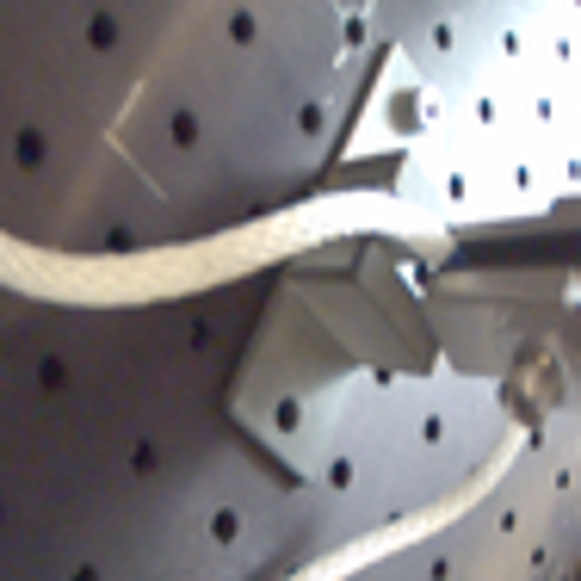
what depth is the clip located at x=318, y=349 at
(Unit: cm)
Depth: 15.8 centimetres.
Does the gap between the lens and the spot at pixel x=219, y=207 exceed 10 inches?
no
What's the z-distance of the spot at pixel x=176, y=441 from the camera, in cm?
About 14.1 centimetres.
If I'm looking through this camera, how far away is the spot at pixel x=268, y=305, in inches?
The spot at pixel x=268, y=305 sits about 6.0 inches away.
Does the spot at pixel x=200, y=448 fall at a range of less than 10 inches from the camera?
yes
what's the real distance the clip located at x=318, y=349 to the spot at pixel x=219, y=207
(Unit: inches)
That's roughly 1.4 inches.
